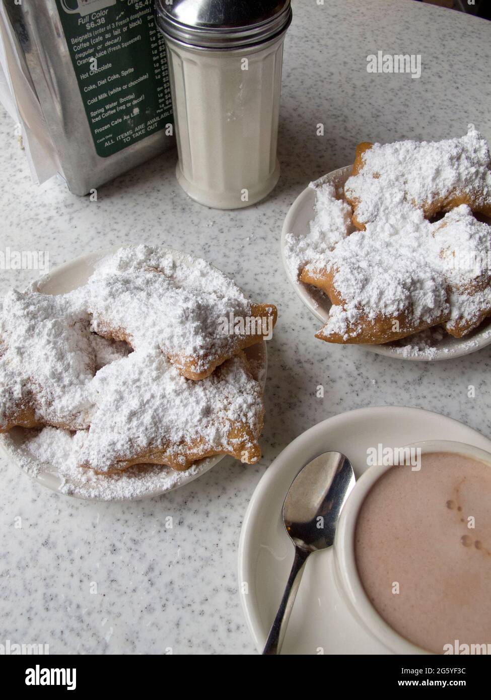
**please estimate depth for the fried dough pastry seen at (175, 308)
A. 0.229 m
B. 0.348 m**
B. 0.348 m

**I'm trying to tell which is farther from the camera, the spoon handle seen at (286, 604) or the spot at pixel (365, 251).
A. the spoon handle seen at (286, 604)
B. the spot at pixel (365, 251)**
B. the spot at pixel (365, 251)

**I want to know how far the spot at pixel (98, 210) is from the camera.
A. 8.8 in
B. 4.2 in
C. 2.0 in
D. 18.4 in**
D. 18.4 in

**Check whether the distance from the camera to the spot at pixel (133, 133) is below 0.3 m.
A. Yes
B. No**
B. No

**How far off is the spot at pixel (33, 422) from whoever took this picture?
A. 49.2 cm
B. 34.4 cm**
B. 34.4 cm

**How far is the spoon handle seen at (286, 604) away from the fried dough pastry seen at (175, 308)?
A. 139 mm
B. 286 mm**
A. 139 mm

